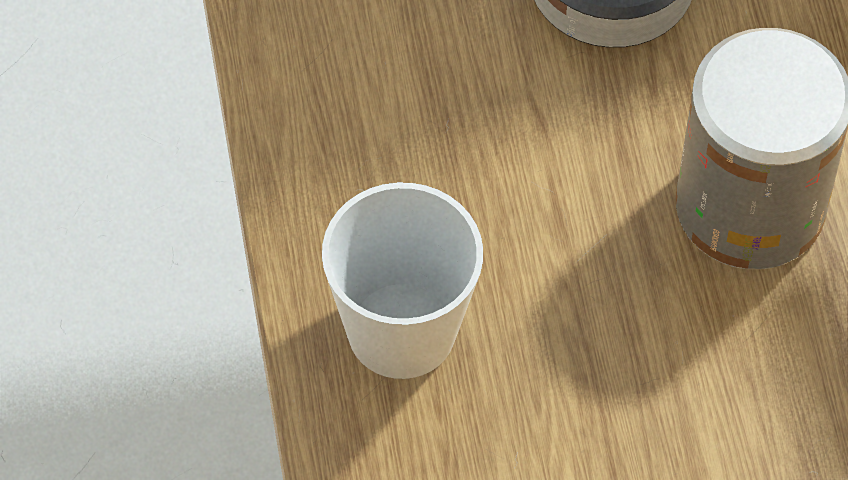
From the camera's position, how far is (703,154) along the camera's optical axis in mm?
1531

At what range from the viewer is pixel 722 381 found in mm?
1570

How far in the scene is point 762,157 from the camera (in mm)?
1505

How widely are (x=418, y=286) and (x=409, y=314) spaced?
0.016 metres

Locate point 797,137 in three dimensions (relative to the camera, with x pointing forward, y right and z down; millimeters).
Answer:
(1508, 171, -47)

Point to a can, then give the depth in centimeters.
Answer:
(762,147), 150.5 centimeters

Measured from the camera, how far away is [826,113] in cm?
151.4

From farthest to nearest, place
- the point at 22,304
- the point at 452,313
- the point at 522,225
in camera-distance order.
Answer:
the point at 22,304
the point at 522,225
the point at 452,313

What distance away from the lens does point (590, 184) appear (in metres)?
1.621

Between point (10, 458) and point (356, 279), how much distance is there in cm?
79.3

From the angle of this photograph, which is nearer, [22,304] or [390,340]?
[390,340]

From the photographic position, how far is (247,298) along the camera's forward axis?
2367mm

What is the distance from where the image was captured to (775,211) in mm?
1544

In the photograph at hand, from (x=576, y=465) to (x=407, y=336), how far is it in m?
0.107

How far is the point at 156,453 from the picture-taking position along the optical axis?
7.569 feet

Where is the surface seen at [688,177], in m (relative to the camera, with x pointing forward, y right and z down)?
(1.566, 0.126, -0.030)

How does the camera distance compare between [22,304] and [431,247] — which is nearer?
[431,247]

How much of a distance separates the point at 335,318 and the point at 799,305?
224 mm
